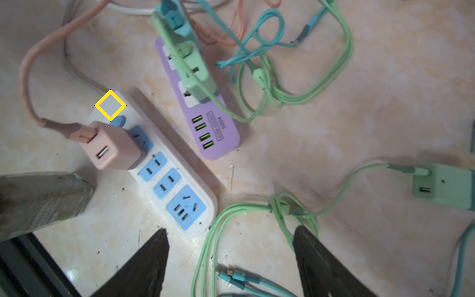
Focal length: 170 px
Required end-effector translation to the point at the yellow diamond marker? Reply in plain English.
The hand-frame displacement from the fingertips to the point at the yellow diamond marker is 5.6 in to the left, 1.3 in up and 5.5 in forward.
